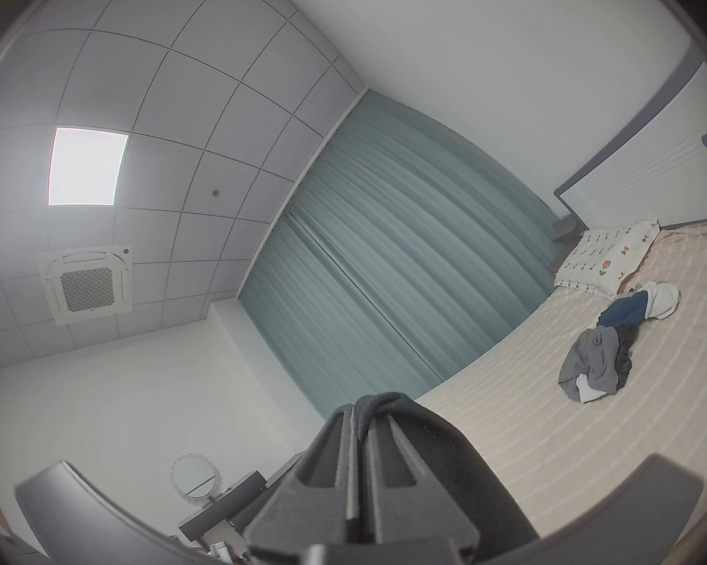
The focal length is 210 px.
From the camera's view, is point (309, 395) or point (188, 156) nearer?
point (188, 156)

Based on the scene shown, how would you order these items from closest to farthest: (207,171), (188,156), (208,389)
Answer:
(188,156) < (207,171) < (208,389)

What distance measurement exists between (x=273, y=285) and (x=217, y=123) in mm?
1939

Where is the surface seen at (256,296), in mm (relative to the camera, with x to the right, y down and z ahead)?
(-1410, 196, 2923)

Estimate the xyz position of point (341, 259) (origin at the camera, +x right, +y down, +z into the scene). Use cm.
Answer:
(-11.9, -23.7, 220.4)

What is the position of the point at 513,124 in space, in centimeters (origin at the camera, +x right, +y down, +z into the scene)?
(93.1, -94.0, 89.3)

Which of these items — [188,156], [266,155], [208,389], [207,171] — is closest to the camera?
[188,156]

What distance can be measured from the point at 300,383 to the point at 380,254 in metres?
1.992

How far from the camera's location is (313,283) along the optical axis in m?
2.398

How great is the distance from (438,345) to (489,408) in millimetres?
1032

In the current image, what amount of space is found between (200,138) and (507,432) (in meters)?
2.540

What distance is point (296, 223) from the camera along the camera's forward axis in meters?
2.457

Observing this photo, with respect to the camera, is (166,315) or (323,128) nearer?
(323,128)

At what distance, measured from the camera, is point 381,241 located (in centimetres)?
199.1

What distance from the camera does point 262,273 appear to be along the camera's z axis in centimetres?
281.3

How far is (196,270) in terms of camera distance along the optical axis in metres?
2.206

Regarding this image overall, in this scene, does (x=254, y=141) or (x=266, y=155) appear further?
(x=266, y=155)

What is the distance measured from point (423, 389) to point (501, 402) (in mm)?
1253

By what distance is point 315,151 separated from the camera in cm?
219.3

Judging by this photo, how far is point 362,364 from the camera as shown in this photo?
7.169ft

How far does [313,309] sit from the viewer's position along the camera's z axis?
2.427 meters

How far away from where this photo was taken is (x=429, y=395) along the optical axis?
1.500 meters

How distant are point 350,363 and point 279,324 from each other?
3.711 feet
